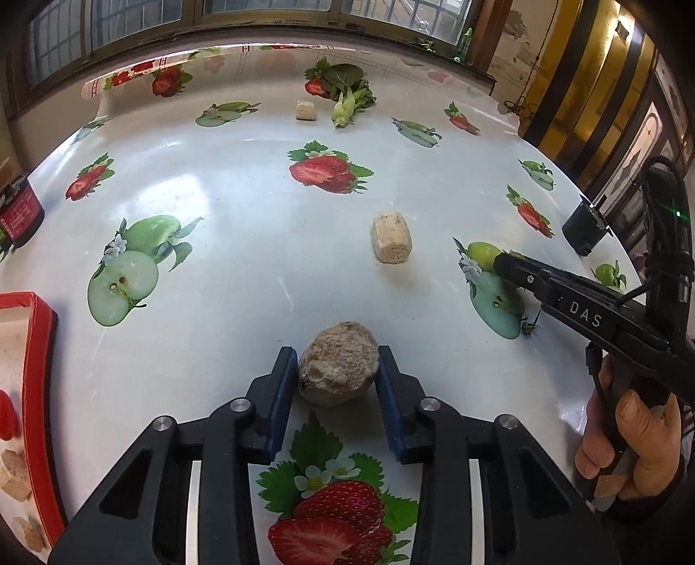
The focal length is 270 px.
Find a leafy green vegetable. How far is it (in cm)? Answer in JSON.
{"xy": [350, 98], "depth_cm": 28.5}
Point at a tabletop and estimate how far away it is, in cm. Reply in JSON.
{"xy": [243, 183], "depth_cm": 19.8}
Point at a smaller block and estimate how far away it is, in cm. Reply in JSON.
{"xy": [305, 110], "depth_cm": 27.2}
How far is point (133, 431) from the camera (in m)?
0.09
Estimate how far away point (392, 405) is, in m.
0.08
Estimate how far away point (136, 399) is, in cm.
10.0
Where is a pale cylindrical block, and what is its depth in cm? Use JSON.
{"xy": [391, 237], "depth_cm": 15.6}
